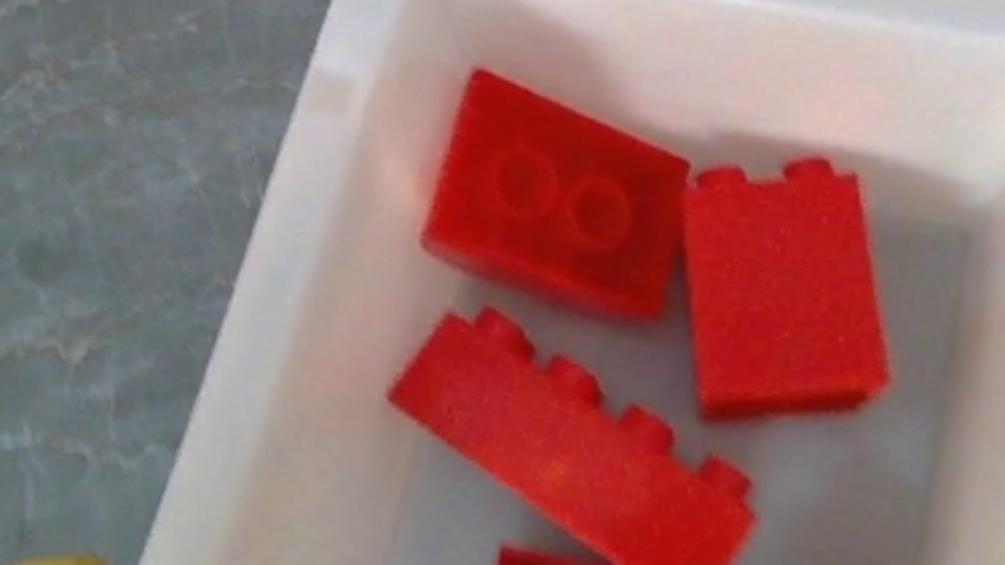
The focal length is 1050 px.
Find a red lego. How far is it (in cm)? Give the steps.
Position in the image: (668, 520)
Endpoints: (425, 343), (734, 556)
Size in the image = sqrt((734 - 425)**2 + (556 - 343)**2) = 375 px
True size ~ 6.3 cm
Depth = focal length * true size / size in the image = 1050 * 6.3 / 375 = 17.6 cm
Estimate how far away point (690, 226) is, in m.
0.184
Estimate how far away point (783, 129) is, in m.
0.183
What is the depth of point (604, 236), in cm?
19.1
